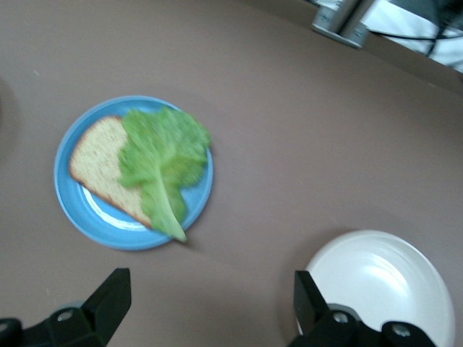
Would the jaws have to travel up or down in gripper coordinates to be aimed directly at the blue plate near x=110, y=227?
Down
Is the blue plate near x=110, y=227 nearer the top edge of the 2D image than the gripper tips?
Yes
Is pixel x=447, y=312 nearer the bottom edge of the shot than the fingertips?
Yes
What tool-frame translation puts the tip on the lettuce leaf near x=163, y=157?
Left: 7 cm, up: 6 cm and forward: 19 cm
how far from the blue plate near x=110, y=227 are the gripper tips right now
24 cm
